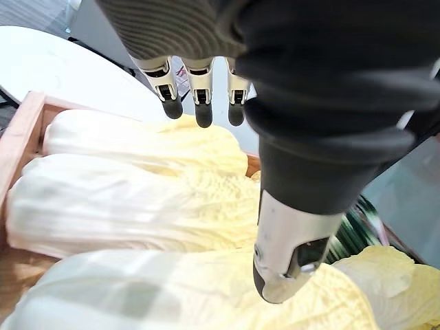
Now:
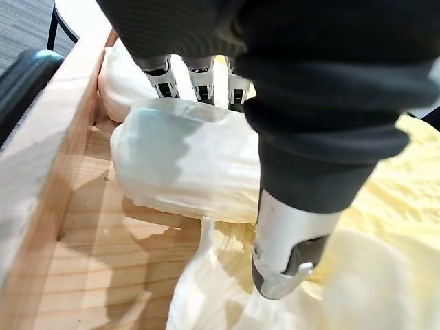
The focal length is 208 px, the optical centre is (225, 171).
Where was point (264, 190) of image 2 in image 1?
on the gripper
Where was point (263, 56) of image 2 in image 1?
on the gripper
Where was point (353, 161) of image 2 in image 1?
on the gripper
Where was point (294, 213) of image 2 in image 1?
on the gripper
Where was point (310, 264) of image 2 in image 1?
on the gripper
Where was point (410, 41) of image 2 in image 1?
on the gripper
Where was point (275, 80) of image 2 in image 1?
on the gripper
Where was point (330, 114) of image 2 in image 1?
on the gripper
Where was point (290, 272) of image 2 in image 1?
on the gripper
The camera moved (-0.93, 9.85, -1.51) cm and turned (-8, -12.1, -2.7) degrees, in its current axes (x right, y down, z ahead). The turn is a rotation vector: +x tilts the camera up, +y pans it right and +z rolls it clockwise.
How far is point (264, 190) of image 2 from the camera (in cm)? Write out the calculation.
In image 1: it moves with the camera, so can't triangulate
Estimated depth ≈ 7.4 cm
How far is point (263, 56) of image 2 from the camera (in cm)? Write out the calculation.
In image 1: it moves with the camera, so can't triangulate
Estimated depth ≈ 5.1 cm
